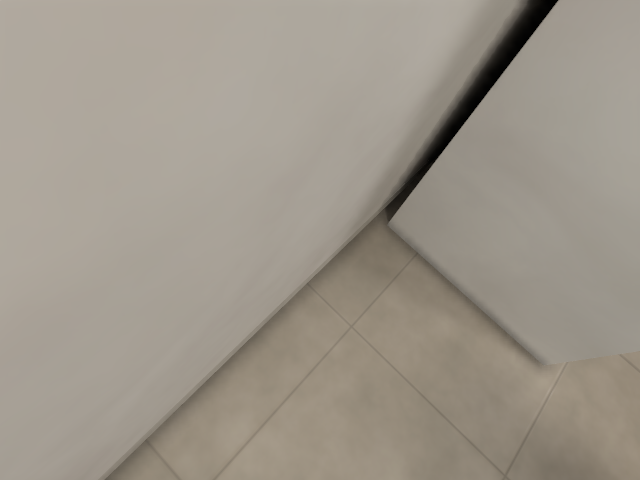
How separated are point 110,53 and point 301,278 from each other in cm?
75.4

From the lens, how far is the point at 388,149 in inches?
22.50

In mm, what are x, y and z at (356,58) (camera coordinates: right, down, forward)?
(25, -125, 265)

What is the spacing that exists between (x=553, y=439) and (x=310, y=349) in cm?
65.4

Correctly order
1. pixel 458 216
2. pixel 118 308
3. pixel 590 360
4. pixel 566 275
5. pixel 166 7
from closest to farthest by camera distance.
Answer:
pixel 166 7
pixel 118 308
pixel 566 275
pixel 458 216
pixel 590 360

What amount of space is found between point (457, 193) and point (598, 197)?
269mm

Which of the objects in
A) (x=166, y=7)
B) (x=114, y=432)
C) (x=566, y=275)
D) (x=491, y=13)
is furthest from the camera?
(x=566, y=275)

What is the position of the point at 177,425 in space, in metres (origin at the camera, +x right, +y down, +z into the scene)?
(-0.310, 0.403, 0.832)

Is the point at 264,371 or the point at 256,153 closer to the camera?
the point at 256,153

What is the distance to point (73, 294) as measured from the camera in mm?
207

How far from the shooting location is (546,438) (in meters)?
0.96

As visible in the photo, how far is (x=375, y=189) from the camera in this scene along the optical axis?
2.475ft

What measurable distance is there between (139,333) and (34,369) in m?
0.10

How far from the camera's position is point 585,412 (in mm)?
1007

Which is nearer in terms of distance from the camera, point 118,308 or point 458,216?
point 118,308

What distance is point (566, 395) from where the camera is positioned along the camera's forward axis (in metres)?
1.02

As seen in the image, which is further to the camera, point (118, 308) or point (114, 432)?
point (114, 432)

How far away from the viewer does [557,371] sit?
1039 millimetres

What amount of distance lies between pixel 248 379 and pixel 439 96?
2.355 ft

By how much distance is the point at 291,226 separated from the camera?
0.46 meters

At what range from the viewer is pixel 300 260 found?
2.234ft

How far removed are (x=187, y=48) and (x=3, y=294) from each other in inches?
5.15

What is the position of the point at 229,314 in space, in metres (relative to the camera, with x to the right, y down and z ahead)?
(-0.130, 0.107, 0.550)
